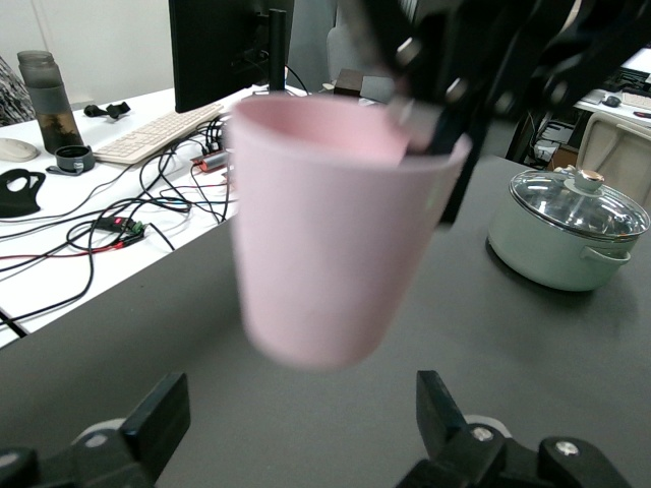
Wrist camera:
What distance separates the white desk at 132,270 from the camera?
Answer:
It's about 65.7 cm away.
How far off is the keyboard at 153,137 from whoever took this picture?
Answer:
Its depth is about 100.0 cm.
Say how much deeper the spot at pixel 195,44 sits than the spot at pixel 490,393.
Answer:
It's 23.0 cm farther away.
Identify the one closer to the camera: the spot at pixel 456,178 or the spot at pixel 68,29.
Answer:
The spot at pixel 456,178 is closer.
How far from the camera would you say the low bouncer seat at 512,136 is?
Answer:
I don't see any low bouncer seat in this image.
